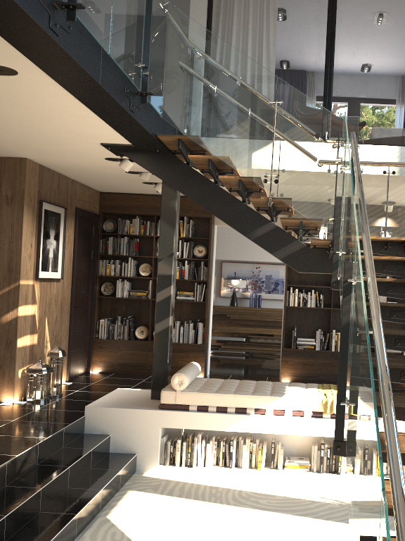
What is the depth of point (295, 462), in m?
6.56
